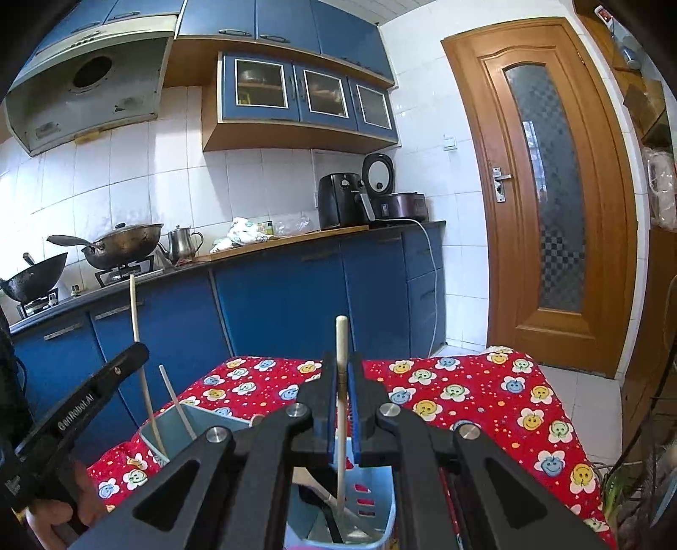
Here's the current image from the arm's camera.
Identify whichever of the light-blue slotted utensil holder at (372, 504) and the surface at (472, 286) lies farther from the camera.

The surface at (472, 286).

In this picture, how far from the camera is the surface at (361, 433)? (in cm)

7.2 cm.

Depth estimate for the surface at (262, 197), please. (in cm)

122.8 cm.

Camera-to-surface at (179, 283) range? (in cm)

59.3 cm.

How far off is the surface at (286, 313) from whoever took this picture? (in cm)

81.7 cm.

